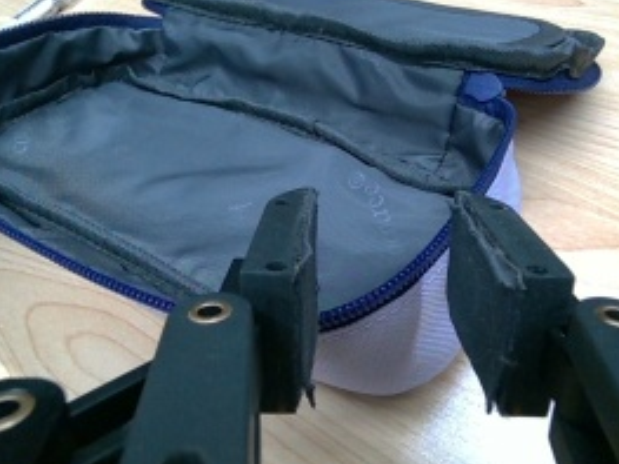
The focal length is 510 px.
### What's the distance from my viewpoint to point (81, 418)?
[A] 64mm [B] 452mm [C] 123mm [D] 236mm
A

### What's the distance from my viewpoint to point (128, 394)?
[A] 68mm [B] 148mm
A

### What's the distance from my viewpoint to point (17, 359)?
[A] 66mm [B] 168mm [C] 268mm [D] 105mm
B

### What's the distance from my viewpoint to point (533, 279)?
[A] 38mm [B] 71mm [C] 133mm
B

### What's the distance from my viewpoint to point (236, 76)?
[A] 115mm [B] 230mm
B

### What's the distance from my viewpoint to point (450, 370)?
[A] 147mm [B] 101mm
A

